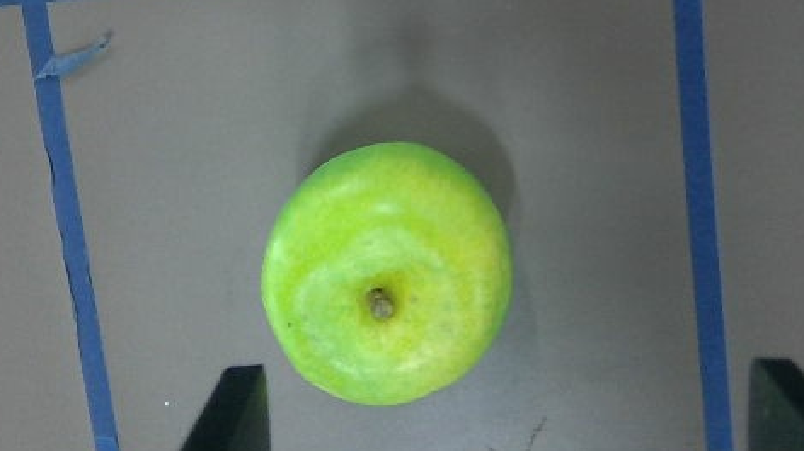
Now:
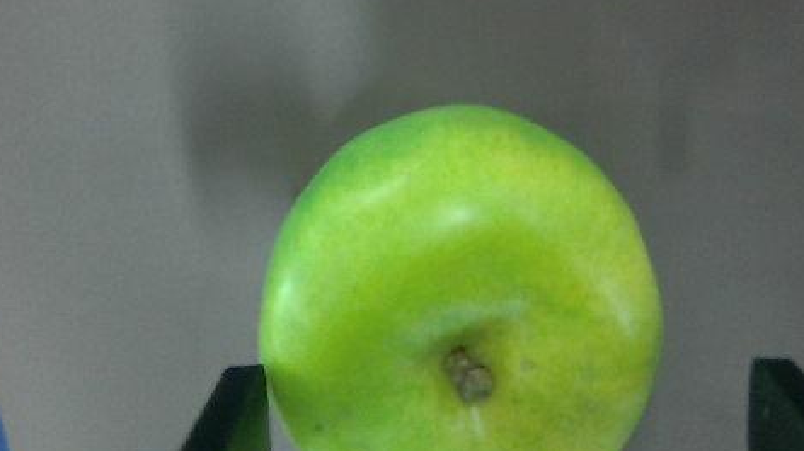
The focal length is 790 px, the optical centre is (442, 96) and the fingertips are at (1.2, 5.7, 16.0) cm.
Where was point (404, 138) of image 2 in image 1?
[356, 160]
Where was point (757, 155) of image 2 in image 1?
[616, 191]
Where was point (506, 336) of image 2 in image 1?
[402, 282]
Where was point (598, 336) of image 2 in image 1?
[454, 286]
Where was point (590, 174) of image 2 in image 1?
[464, 190]
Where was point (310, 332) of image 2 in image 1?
[288, 269]
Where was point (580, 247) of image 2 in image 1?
[447, 232]
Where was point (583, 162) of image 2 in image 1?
[465, 183]
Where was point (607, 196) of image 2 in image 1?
[472, 204]
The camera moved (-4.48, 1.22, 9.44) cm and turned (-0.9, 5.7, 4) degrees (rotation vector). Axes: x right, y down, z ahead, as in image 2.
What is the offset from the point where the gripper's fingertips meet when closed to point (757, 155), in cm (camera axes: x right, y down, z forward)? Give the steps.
In image 1: (616, 191)
Lens distortion: small
Without the rotation = (616, 191) rotated by (0.9, -5.7, -4) degrees = (541, 168)
Shift in x = 541 - 757 = -216 px
Pixels from centre = 541 - 442 = 99 px
Depth = (focal length · move right - pixels from centre · move ahead) / shift = (790 · (-4.48) - 99 · 9.44) / (-216) = (-3539.2 - 934.56) / (-216) = -4473.76 / (-216) = 20.7 cm
Right of the camera = (x - centre x) · depth / focal length = (757 - 442) · 20.7 / 790 = 8.3 cm
Down from the camera = (y - centre y) · depth / focal length = (155 - 96) · 20.7 / 790 = 1.5 cm
Offset = (right, down, depth) - fingertips = (8.3, 1.5, 20.7) - (1.2, 5.7, 16.0) = (7.1, -4.2, 4.7) cm
Would closing now pinch that exact spot? no
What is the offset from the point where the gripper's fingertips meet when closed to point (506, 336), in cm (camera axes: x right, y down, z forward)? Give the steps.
In image 1: (402, 282)
Lens distortion: small
Without the rotation = (402, 282) rotated by (0.9, -5.7, -4) degrees = (336, 276)
Shift in x = 336 - 506 = -170 px
Pixels from centre = 336 - 442 = -106 px
Depth = (focal length · move right - pixels from centre · move ahead) / shift = (790 · (-4.48) - (-106) · 9.44) / (-170) = (-3539.2 - (-1000.64)) / (-170) = -2538.56 / (-170) = 14.9 cm
Right of the camera = (x - centre x) · depth / focal length = (506 - 442) · 14.9 / 790 = 1.2 cm
Down from the camera = (y - centre y) · depth / focal length = (336 - 96) · 14.9 / 790 = 4.5 cm
Offset = (right, down, depth) - fingertips = (1.2, 4.5, 14.9) - (1.2, 5.7, 16.0) = (0.0, -1.2, -1.1) cm
Would closing now pinch that exact spot? maybe
